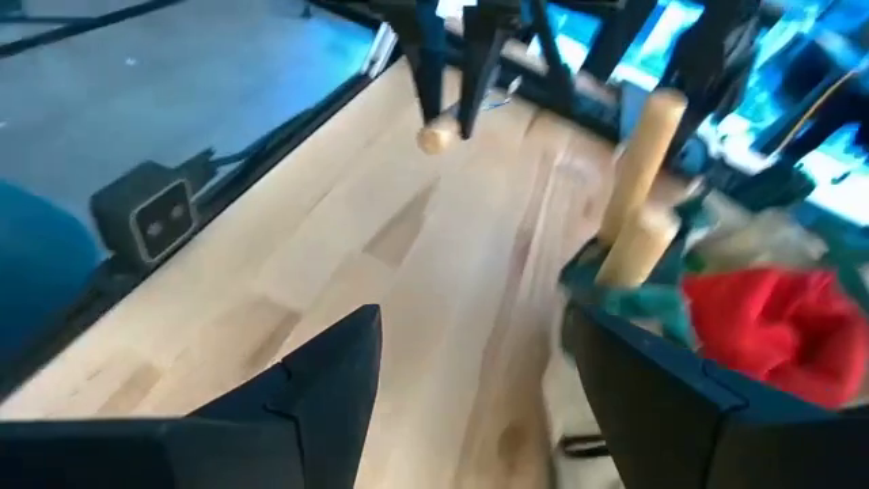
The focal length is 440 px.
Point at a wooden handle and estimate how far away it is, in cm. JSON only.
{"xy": [641, 158], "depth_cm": 21.1}
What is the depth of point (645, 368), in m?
0.075
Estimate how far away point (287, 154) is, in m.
0.382
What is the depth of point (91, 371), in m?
0.229
